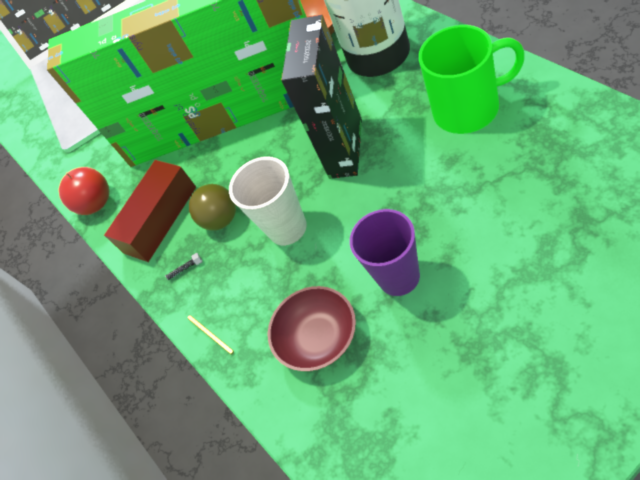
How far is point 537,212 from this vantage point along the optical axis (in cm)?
72.0

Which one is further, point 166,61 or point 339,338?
point 166,61

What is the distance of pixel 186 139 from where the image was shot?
0.925 metres

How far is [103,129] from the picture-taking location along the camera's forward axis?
0.884 m

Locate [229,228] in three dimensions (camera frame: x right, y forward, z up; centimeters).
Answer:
(-11.1, 83.6, 1.4)

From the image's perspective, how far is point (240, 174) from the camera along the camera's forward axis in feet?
2.474

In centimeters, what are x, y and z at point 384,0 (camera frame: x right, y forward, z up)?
(7.7, 81.2, 28.6)

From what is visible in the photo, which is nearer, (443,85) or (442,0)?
(443,85)

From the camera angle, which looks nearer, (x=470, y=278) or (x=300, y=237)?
(x=470, y=278)

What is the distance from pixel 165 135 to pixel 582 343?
0.581m

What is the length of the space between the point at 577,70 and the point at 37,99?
1.265 metres

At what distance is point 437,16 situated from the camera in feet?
3.026

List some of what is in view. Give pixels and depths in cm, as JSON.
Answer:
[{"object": "bowl", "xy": [311, 328], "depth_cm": 72.4}, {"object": "cup", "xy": [261, 189], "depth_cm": 78.3}]

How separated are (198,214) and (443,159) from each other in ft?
0.966

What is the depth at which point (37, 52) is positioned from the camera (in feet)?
3.706

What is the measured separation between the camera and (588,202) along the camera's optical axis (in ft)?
2.323

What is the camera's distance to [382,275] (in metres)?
0.668

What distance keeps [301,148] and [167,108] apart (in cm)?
18.0
